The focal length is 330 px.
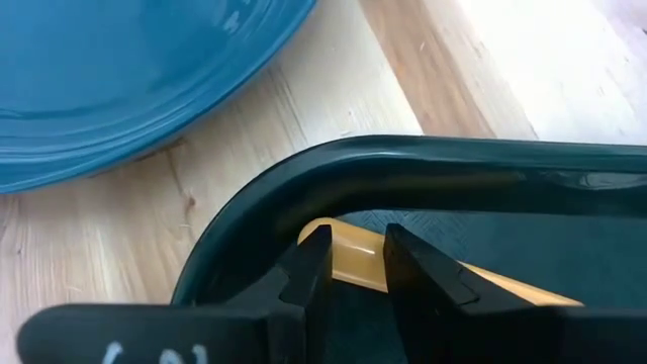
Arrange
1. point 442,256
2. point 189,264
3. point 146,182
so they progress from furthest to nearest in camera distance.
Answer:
1. point 146,182
2. point 189,264
3. point 442,256

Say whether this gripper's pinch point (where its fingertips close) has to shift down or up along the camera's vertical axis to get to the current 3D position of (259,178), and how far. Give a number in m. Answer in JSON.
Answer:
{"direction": "up", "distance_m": 0.020}

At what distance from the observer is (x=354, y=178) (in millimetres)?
112

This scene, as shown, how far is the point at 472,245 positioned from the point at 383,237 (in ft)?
0.12

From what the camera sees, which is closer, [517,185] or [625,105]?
[517,185]

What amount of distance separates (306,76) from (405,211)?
69 mm

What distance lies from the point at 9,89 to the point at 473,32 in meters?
0.20

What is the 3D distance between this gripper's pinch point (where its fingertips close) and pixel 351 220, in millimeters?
13

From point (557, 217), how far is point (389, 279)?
75 millimetres

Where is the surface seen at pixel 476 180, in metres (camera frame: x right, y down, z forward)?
(0.052, -0.001, 0.115)

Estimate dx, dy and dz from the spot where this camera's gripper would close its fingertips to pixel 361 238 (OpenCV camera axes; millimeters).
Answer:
(1, 0, 0)

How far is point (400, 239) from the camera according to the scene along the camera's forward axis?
9.2 cm

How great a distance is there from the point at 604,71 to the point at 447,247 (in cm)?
10.6

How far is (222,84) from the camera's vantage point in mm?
117

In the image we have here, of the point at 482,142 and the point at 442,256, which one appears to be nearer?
the point at 442,256

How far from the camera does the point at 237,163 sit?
0.13 m

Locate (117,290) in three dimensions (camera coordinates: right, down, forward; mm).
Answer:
(-75, 39, 117)

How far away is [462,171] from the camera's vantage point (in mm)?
112

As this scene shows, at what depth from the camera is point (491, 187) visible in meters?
0.12

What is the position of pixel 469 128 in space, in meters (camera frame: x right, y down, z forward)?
(0.058, -0.022, 0.133)

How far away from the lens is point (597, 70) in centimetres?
14.0

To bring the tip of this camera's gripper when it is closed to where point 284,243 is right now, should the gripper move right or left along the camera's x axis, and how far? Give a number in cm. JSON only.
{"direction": "left", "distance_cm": 2.6}

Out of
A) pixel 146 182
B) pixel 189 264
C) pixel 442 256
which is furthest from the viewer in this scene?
pixel 146 182

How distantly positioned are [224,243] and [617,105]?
0.17 metres

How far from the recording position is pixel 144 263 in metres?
0.12

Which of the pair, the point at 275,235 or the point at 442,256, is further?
the point at 275,235

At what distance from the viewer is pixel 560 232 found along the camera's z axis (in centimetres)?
12.2
